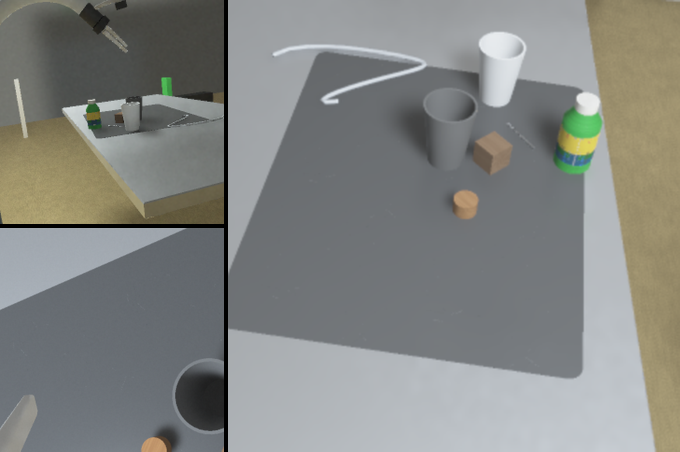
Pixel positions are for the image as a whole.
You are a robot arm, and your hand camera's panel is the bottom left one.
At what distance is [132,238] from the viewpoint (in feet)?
1.615

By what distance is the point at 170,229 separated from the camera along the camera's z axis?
46.9 cm

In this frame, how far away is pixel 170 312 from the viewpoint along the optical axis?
449 mm

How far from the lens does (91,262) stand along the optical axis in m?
0.513
